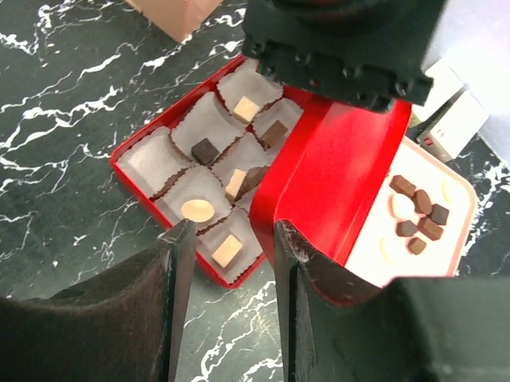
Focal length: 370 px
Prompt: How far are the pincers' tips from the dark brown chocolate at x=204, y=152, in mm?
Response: The gap is 314 mm.

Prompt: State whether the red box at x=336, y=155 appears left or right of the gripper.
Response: Confirmed: right.

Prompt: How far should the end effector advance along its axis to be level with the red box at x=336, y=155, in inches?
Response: That'd be 2.5 in.

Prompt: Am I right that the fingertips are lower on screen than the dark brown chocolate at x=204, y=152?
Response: Yes.

